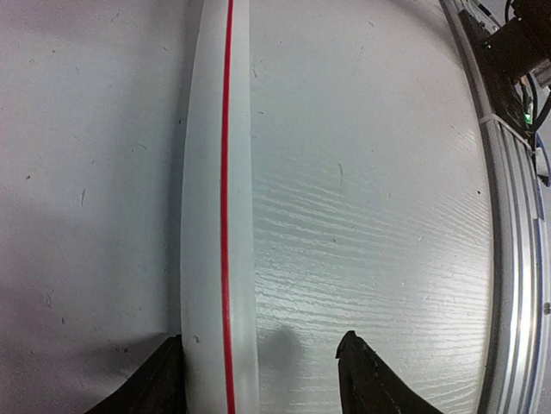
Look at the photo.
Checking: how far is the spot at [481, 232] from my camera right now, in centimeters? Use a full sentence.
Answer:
The spot at [481, 232] is at a depth of 17 cm.
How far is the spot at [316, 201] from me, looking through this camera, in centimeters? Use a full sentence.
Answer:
The spot at [316, 201] has a depth from the camera of 13 cm.
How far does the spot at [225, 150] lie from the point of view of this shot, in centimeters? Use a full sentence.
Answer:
The camera is separated from the spot at [225, 150] by 10 cm.
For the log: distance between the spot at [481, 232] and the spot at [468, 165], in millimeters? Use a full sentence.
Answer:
Taking depth into account, the spot at [481, 232] and the spot at [468, 165] are 53 mm apart.
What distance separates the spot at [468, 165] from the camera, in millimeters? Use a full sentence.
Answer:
From where the picture was taken, the spot at [468, 165] is about 189 mm away.
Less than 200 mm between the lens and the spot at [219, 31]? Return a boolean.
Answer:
True
